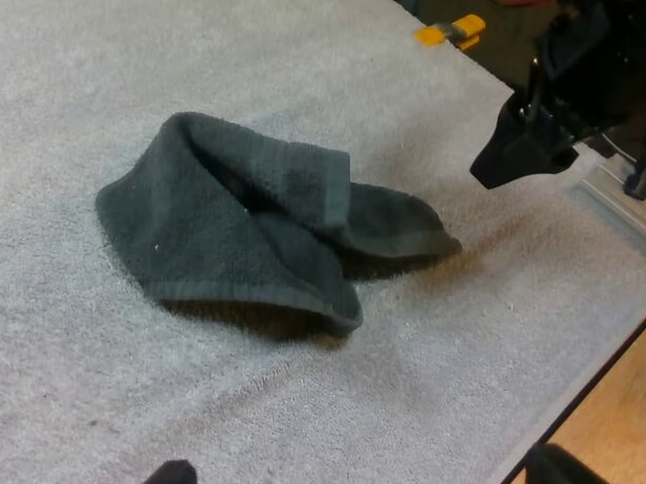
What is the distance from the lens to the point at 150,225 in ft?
1.442

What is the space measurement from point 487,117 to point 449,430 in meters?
0.358

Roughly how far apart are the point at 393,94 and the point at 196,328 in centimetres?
33.8

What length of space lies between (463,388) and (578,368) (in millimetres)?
103

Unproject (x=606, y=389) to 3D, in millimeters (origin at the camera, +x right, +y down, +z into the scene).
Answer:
(212, 110, 477)

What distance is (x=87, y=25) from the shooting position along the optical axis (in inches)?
22.74

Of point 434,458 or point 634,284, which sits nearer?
point 434,458

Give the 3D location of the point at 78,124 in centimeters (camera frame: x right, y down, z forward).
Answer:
(-18.9, -9.1, 50.2)

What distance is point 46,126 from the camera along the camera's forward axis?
49.2 cm

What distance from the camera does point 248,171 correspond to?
18.21 inches

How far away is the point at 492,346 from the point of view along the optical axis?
474 mm

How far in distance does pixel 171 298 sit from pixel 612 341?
345 millimetres

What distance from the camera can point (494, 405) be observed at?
1.446ft

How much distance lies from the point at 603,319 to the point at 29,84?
0.498 m

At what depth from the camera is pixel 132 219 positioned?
1.464 feet

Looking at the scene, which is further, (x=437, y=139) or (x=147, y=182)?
(x=437, y=139)

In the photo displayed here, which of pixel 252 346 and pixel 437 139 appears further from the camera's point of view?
pixel 437 139

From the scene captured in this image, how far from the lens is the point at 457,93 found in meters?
0.674

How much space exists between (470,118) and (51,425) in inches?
18.76

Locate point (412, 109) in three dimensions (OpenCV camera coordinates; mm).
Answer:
(89, -131, 633)

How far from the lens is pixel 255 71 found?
60.2 centimetres
